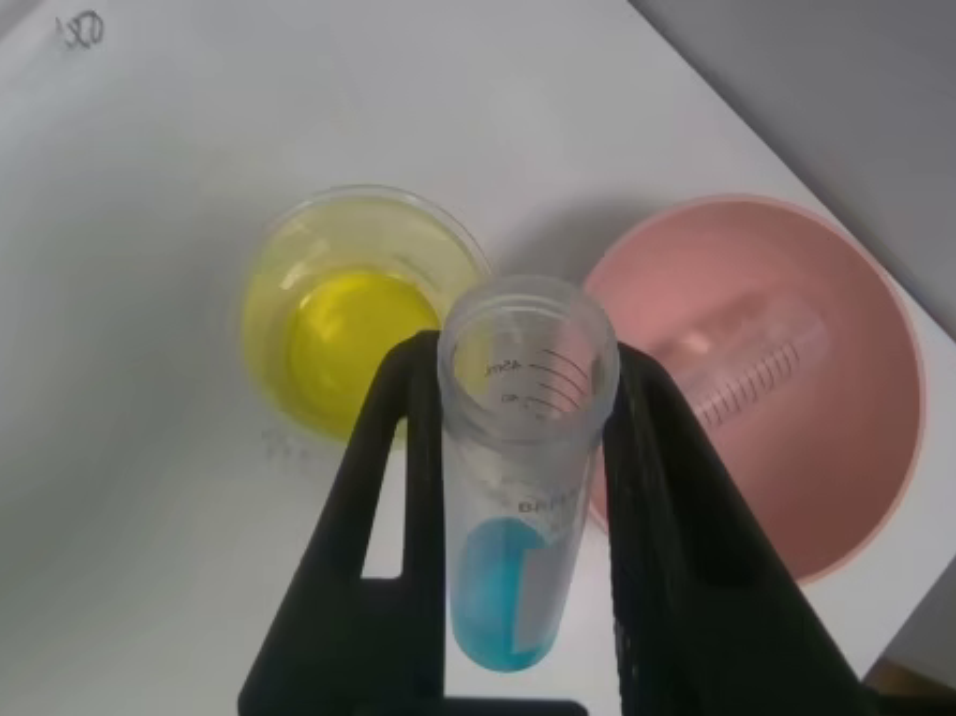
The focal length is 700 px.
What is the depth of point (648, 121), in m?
0.330
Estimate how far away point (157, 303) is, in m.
0.292
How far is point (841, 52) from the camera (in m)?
0.273
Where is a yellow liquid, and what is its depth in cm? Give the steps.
Location: (365, 309)
Opposite edges: (292, 408), (397, 277)
Span in the image = √((397 − 292)² + (408 − 277)²) = 168 px
Real span ≈ 7.2 cm
Distance = focal length × real span ÷ span in the image = 700 × 7.2 ÷ 168 = 30.0 cm
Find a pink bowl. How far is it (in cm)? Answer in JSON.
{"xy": [817, 449], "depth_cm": 30.0}
